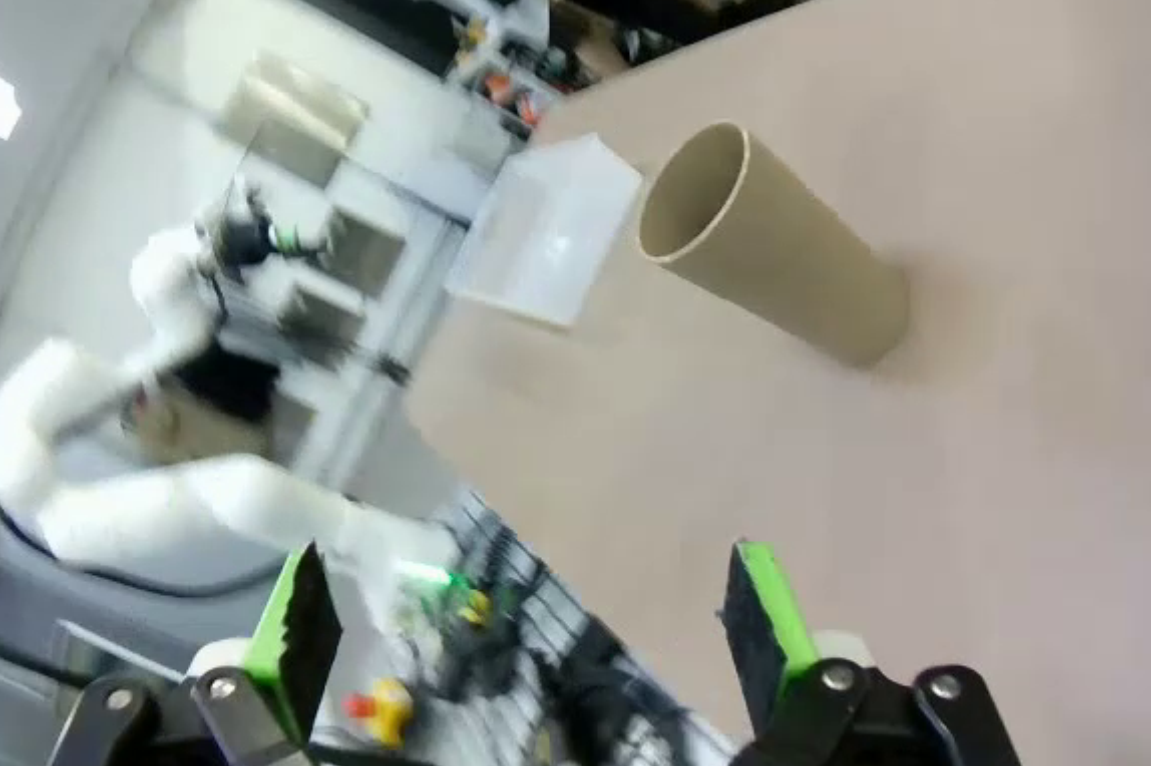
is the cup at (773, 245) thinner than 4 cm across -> no
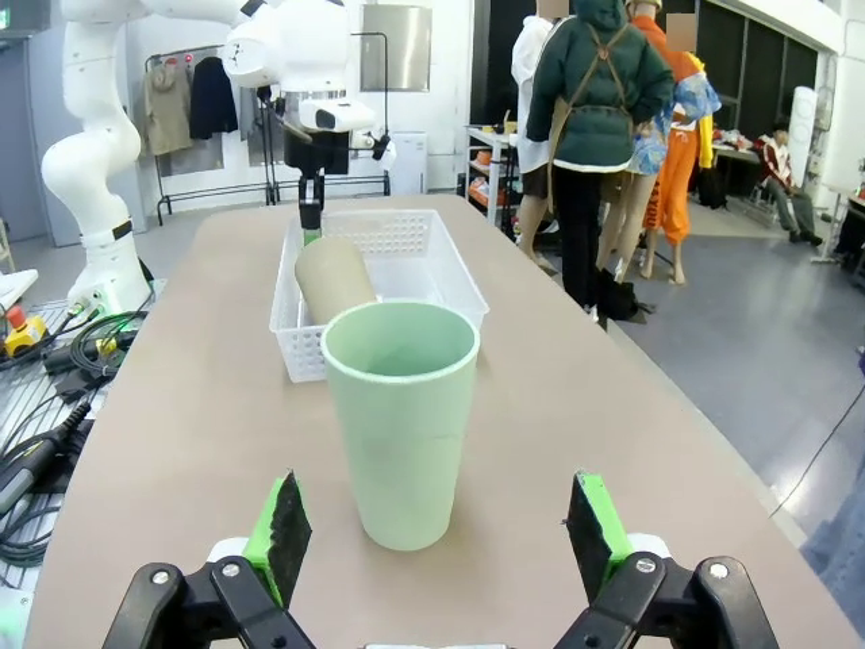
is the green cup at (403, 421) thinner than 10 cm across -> yes
